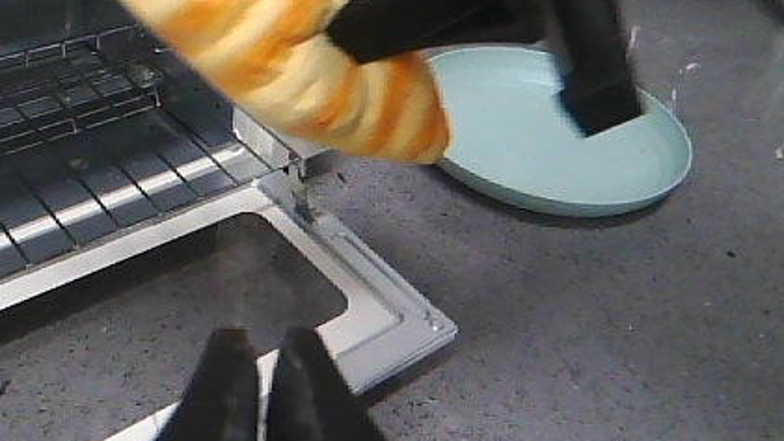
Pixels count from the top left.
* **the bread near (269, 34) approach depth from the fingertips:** 20 cm
